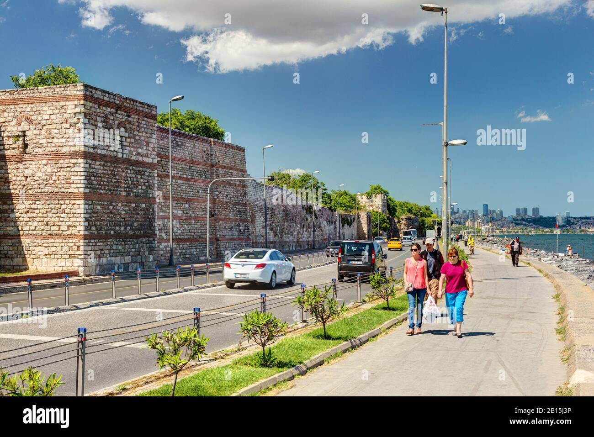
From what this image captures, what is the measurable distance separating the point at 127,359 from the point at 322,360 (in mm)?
3487

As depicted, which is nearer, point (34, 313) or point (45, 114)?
point (34, 313)

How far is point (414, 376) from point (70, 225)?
24.7 meters

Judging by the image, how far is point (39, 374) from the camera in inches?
202

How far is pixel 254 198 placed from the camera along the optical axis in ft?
191

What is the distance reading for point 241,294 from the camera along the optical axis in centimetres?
1880

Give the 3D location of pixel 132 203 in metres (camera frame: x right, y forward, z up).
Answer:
(-10.14, 31.47, 0.90)

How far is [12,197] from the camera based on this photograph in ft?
94.2

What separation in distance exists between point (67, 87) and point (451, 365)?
2657 centimetres

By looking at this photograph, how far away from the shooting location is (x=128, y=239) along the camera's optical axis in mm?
30922

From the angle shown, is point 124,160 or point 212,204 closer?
point 124,160

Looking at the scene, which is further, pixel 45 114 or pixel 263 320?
pixel 45 114

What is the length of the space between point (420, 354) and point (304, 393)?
2.98 meters

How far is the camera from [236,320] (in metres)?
13.1

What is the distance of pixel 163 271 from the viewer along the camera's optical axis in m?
31.6

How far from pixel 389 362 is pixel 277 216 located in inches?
2225

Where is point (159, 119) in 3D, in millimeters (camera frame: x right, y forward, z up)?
(-20890, 77312, 14966)

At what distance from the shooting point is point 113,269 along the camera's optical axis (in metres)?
29.5

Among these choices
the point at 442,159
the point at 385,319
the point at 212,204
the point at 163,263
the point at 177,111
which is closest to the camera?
the point at 385,319

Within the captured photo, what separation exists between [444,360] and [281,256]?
45.6 ft

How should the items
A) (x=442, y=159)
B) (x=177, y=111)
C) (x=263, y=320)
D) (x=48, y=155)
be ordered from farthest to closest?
(x=177, y=111) > (x=48, y=155) > (x=442, y=159) > (x=263, y=320)

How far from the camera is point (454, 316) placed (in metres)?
10.5
